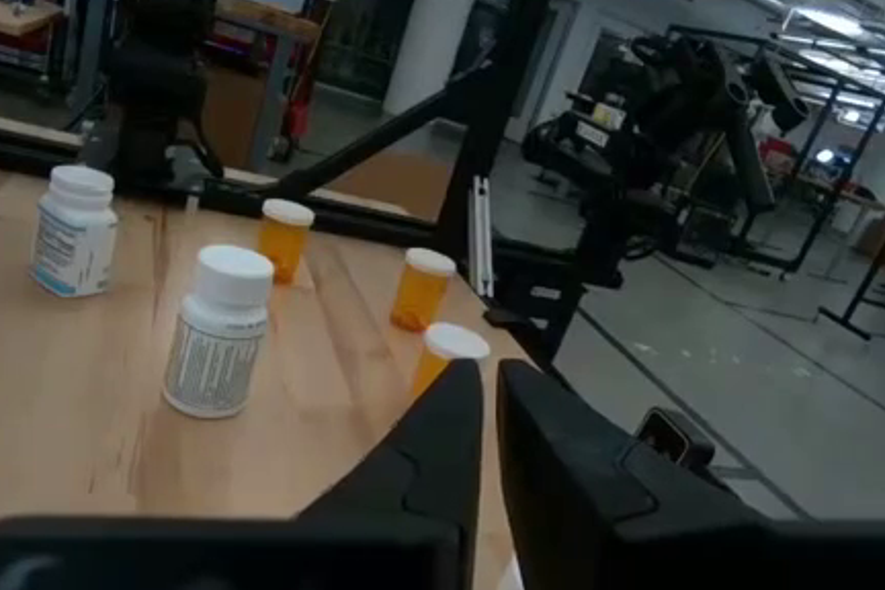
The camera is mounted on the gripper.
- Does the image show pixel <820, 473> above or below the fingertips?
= Below
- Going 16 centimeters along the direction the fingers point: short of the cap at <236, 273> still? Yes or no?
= Yes
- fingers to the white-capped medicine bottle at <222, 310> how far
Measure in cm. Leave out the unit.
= 29.2
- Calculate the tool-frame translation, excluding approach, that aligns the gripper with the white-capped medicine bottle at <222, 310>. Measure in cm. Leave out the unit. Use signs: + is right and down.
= (-13.0, 8.8)
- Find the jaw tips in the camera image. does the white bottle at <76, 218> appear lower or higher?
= Higher
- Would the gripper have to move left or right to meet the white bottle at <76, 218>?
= left
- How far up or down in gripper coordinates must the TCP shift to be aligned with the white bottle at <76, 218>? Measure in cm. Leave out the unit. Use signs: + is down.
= 5.9
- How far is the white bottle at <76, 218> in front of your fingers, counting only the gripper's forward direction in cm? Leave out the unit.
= 33.8
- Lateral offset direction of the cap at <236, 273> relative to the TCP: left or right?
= left
